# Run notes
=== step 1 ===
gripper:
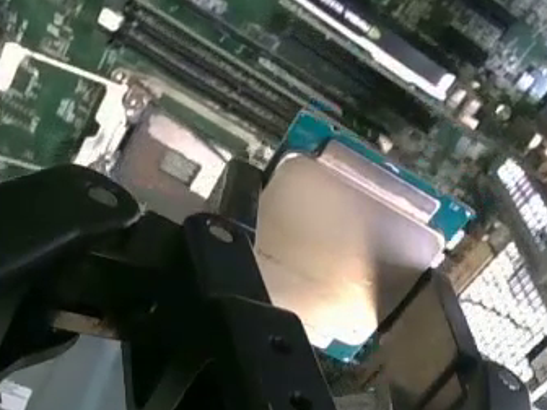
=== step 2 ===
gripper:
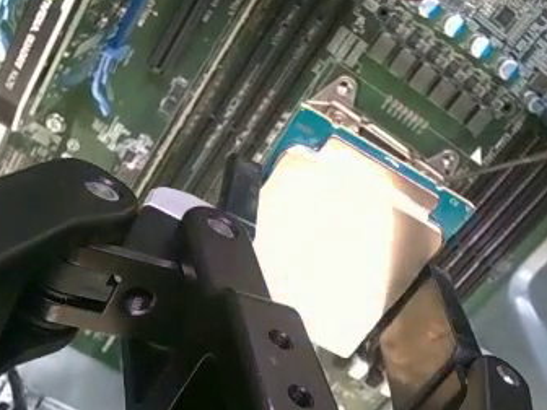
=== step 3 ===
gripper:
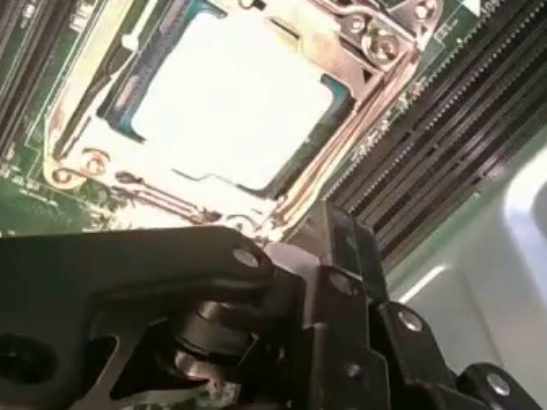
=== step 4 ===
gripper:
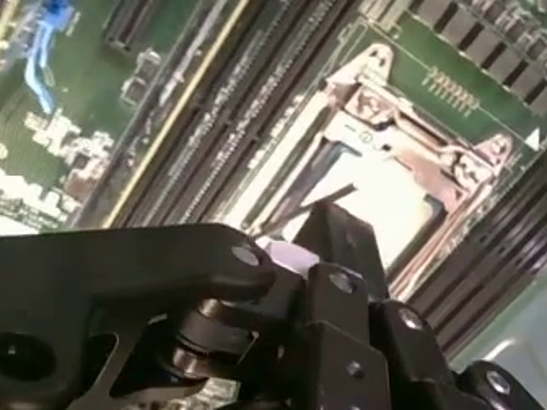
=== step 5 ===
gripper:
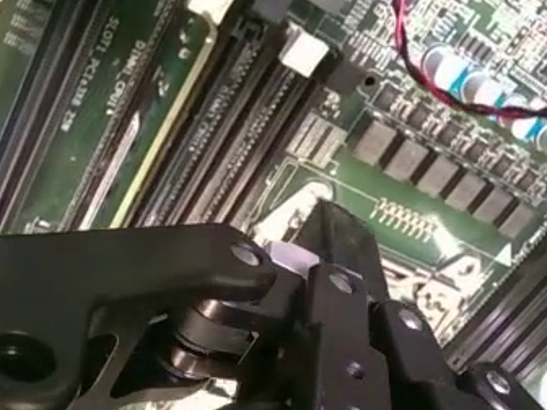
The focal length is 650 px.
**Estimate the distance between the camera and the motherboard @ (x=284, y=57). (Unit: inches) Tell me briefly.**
5.0 in.

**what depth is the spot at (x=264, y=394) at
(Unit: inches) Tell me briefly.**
Depth: 4.1 in.

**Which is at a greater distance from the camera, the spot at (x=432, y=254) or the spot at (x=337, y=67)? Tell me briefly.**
Probably the spot at (x=432, y=254).

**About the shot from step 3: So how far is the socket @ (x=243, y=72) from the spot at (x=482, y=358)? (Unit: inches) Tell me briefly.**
Close to 4.3 in.

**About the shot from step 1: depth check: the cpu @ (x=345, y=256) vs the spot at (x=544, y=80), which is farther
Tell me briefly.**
The spot at (x=544, y=80) is the farther one.

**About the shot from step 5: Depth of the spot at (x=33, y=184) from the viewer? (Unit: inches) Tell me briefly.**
6.0 in.

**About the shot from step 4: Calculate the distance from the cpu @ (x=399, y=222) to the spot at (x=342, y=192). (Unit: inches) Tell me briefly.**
It's about 1.0 in.

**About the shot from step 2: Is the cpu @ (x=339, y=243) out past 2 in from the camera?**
yes

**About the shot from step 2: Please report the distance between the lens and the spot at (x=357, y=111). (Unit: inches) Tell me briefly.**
I'd say 10.8 in.

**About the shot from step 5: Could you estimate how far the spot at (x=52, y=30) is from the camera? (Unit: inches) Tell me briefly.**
5.3 in from the camera.

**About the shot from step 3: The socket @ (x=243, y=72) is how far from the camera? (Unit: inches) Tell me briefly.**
Roughly 6.5 in.

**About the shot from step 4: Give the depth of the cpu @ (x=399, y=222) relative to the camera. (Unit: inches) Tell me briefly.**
That's 8.8 in.

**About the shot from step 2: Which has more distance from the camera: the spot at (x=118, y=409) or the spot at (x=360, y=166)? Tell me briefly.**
I'd go with the spot at (x=118, y=409).

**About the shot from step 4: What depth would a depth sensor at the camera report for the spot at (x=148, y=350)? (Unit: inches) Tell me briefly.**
Depth: 4.1 in.

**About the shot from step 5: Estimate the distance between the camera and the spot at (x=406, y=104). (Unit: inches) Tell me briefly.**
It's 6.2 in away.

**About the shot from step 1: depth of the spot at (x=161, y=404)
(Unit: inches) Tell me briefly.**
3.7 in, roughly.

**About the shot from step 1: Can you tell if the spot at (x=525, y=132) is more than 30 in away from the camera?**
no

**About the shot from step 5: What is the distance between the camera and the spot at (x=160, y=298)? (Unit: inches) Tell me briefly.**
It's 3.7 in away.

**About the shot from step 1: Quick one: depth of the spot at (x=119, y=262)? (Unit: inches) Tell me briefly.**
The camera is 4.0 in from the spot at (x=119, y=262).

